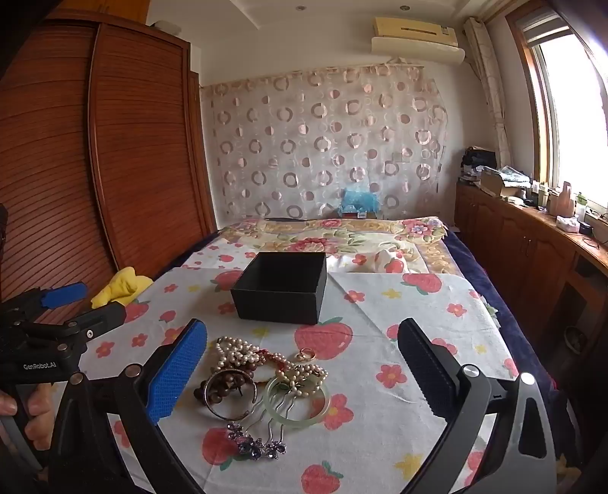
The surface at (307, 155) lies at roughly 201 cm from the camera.
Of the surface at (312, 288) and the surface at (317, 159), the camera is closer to the surface at (312, 288).
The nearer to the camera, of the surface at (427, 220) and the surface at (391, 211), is the surface at (427, 220).
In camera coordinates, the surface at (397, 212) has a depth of 205 cm.
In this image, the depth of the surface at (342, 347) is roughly 28 cm.
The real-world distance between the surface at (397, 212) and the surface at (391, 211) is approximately 6 cm.
